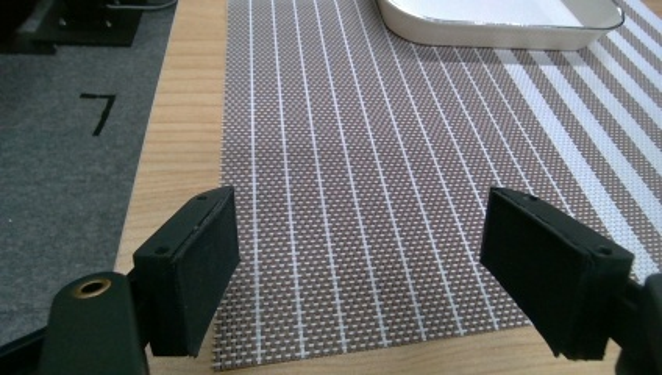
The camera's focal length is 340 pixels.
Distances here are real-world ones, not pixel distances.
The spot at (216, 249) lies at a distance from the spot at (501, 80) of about 17.3 centimetres.
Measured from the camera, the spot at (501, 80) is 18.2 centimetres away.
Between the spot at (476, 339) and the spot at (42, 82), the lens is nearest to the spot at (476, 339).
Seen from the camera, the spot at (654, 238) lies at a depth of 13.6 centimetres.
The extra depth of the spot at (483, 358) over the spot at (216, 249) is 2.6 centimetres.
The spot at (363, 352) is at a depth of 10.1 centimetres.
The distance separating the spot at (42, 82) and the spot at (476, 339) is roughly 128.5 centimetres.
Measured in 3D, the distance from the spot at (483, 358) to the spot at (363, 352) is 3.8 centimetres.
